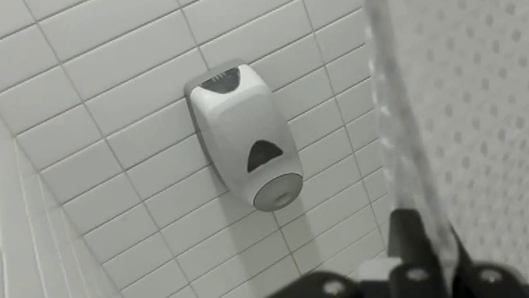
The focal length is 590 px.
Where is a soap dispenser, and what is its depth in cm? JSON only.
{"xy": [248, 134], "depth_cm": 112.1}
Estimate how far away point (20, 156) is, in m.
1.009
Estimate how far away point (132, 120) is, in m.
1.133
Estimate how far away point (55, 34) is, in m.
1.017
